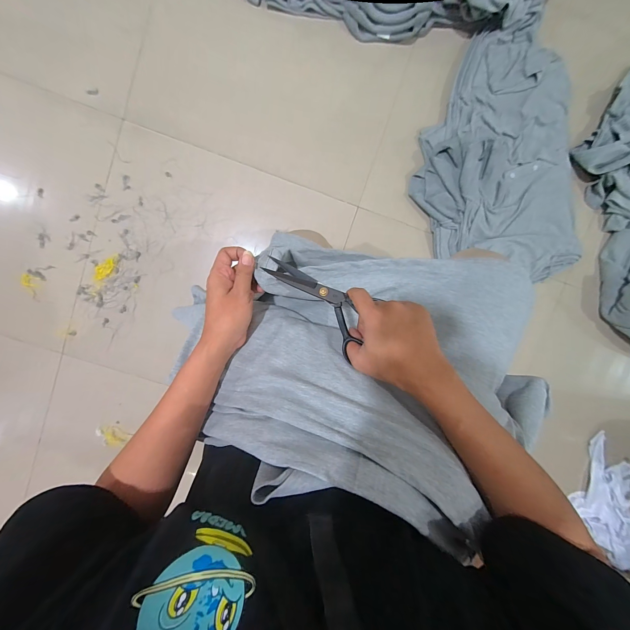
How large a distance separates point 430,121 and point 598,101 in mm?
418

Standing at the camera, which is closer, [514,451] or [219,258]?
[514,451]

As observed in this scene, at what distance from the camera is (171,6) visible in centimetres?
61.8

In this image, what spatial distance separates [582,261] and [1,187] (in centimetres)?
147.6

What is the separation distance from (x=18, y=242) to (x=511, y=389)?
114.9 cm

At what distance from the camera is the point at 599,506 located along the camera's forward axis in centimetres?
80.1

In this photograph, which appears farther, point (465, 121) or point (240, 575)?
point (465, 121)

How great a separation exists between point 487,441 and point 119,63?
3.382ft

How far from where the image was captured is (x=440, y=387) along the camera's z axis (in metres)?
0.306

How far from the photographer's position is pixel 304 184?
0.707 meters

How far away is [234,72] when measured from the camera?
0.656 m

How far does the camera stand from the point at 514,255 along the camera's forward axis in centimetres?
67.2

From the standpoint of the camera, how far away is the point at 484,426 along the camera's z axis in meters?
0.307

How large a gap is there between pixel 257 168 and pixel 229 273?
17.20 inches

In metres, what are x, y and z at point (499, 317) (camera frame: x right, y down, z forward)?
(0.285, 0.003, 0.424)

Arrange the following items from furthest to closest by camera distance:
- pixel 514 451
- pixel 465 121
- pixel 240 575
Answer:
pixel 465 121 > pixel 514 451 > pixel 240 575

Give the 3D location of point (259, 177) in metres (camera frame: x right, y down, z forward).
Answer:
(-0.137, -0.342, 0.684)

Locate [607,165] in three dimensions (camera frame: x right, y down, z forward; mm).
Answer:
(688, -351, 645)

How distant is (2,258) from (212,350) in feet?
2.415

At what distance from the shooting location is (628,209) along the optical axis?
0.673 metres

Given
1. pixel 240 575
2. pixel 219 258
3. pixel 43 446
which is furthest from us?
pixel 43 446

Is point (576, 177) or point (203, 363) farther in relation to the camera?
point (576, 177)

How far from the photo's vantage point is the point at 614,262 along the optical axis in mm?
709
